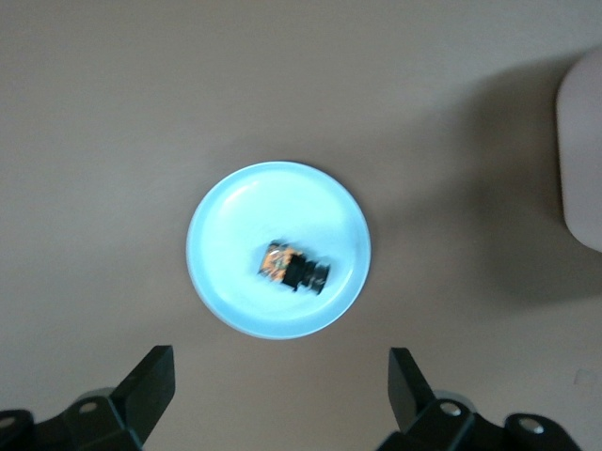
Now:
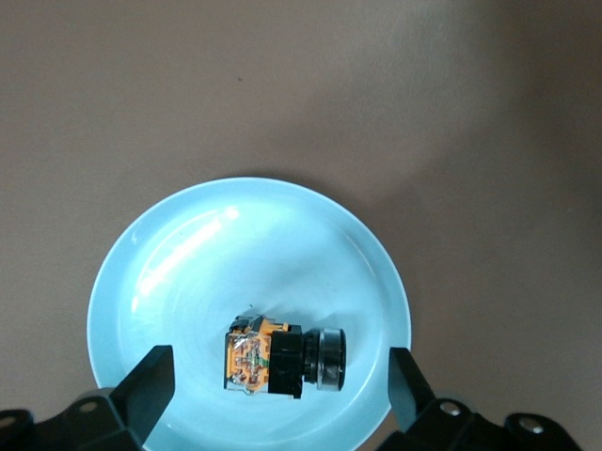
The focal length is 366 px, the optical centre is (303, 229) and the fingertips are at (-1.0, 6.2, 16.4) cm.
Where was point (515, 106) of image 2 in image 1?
[465, 175]
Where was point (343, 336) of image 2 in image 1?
[328, 269]
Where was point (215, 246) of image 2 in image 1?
[273, 198]
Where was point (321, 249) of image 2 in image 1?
[331, 218]
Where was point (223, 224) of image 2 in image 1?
[281, 187]
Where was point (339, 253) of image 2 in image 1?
[341, 224]
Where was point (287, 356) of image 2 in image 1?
[296, 268]
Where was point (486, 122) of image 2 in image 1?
[446, 179]
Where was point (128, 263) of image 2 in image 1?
[221, 194]
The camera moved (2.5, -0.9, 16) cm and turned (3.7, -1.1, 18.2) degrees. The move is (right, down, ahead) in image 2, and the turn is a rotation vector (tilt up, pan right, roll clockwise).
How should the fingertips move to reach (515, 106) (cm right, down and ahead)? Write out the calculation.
Match in image 1: (465, 175)
Lens distortion: small
Without the rotation = (465, 175) rotated by (-3.7, 1.1, -18.2) degrees = (450, 150)
Parallax in x = 450 - 515 = -65 px
Pixels from centre = 450 - 303 = 147 px
Depth = (focal length * move right - pixels from centre * move ahead) / parallax = (366 * 2.5 - 147 * 16) / (-65) = (915 - 2352) / (-65) = -1437 / (-65) = 22.1 cm
Right of the camera: about 12.9 cm
Down from the camera: about -7.6 cm
From the fingertips = (right, down, depth) - fingertips = (12.9, -7.6, 22.1) - (-1.0, 6.2, 16.4) = (13.9, -13.8, 5.7) cm
Would closing now pinch that exact spot? no
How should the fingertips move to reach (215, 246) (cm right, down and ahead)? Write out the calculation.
Match in image 1: (273, 198)
Lens distortion: small
Without the rotation = (273, 198) rotated by (-3.7, 1.1, -18.2) degrees = (276, 231)
Parallax in x = 276 - 215 = 61 px
Pixels from centre = 276 - 303 = -27 px
Depth = (focal length * move right - pixels from centre * move ahead) / parallax = (366 * 2.5 - (-27) * 16) / 61 = (915 - (-432)) / 61 = 1347 / 61 = 22.1 cm
Right of the camera = (x - centre x) * depth / focal length = (215 - 303) * 22.1 / 366 = -5.3 cm
Down from the camera = (y - centre y) * depth / focal length = (246 - 229) * 22.1 / 366 = 1.0 cm
From the fingertips = (right, down, depth) - fingertips = (-5.3, 1.0, 22.1) - (-1.0, 6.2, 16.4) = (-4.3, -5.2, 5.7) cm
Would closing now pinch that exact spot? no
